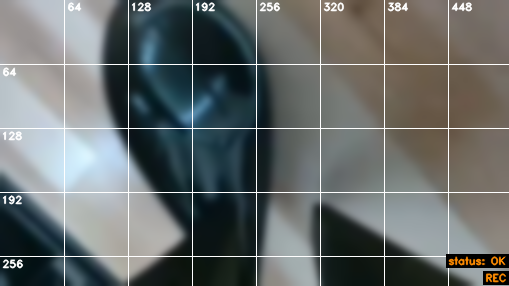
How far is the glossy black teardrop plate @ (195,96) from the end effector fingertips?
4.2 cm
